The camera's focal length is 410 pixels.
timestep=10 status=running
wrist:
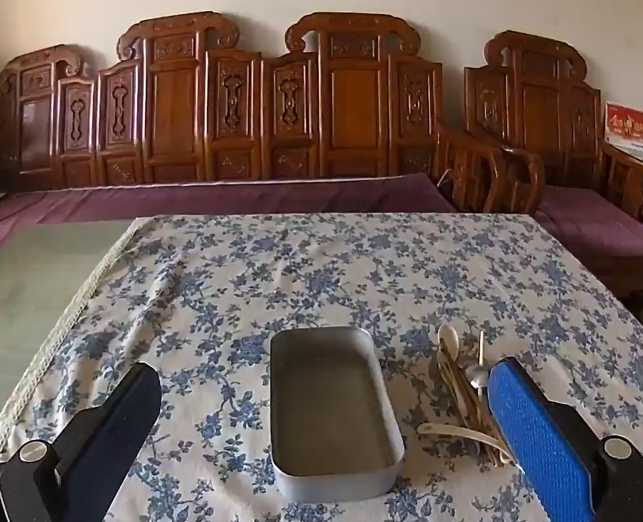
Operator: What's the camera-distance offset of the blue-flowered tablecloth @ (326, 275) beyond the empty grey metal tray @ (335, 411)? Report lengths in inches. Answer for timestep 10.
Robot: 10.3 inches
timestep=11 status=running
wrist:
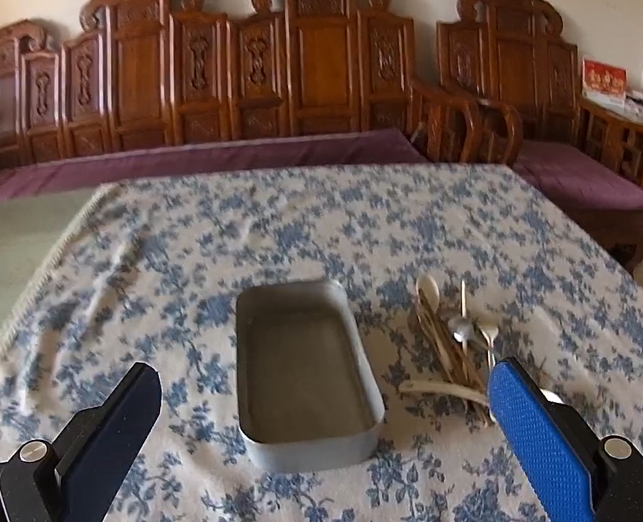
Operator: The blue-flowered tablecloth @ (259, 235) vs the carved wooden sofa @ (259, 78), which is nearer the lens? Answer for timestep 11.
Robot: the blue-flowered tablecloth
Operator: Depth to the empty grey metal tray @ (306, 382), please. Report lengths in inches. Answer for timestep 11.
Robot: 16.2 inches
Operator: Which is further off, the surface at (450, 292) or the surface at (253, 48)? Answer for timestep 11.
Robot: the surface at (253, 48)
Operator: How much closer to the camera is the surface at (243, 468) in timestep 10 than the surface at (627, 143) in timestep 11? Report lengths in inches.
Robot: 32.2 inches
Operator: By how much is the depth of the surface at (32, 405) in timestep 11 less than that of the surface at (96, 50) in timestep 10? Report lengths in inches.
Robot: 40.8 inches
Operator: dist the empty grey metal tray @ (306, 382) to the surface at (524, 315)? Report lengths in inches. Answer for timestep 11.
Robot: 11.8 inches
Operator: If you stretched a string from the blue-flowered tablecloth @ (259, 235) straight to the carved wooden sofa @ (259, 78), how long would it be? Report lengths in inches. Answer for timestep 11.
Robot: 38.4 inches
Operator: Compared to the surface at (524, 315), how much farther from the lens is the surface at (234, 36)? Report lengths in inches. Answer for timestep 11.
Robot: 32.8 inches
